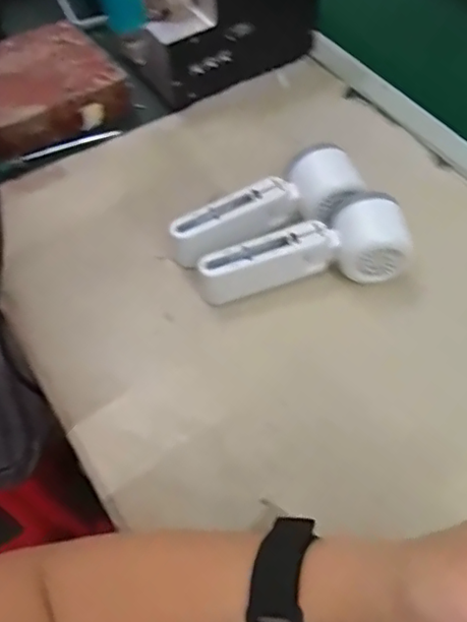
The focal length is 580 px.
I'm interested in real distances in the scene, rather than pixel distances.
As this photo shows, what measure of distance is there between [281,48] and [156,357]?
36.4 cm

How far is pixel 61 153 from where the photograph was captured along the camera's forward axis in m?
0.553

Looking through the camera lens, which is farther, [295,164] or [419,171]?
[419,171]

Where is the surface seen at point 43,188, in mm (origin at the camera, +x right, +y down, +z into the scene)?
(-174, -113, 533)

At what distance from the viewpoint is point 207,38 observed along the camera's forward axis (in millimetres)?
543

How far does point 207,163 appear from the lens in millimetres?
557

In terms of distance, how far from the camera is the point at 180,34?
1.726 feet

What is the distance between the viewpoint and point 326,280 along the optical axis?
467 millimetres

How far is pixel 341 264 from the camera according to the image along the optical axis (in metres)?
0.458

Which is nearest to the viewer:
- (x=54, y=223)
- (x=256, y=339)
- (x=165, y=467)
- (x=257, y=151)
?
(x=165, y=467)

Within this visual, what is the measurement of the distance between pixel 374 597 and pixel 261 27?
50.2 cm

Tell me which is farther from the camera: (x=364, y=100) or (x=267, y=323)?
(x=364, y=100)

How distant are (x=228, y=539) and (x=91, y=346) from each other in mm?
190

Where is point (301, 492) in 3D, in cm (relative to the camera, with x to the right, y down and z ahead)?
(4.4, 11.5, 38.0)

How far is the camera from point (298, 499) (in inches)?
14.90

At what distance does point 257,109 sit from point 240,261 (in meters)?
0.220

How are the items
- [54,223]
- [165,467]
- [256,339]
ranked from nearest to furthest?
1. [165,467]
2. [256,339]
3. [54,223]

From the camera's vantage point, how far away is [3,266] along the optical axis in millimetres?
466

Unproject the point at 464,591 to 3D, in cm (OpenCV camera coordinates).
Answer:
(9.3, 11.2, 23.8)

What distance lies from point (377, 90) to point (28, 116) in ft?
1.144

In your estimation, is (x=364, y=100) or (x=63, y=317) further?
(x=364, y=100)

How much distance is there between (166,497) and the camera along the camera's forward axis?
38.5 cm

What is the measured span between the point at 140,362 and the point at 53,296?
0.299 ft
